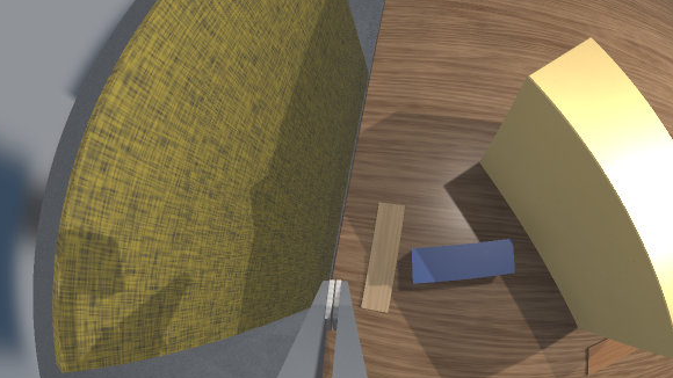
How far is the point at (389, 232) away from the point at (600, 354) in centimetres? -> 27.9
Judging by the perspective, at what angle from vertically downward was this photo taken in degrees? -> 21
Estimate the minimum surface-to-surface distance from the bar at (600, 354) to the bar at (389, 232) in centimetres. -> 22.5
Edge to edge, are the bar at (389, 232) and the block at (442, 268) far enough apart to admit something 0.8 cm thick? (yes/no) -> Yes
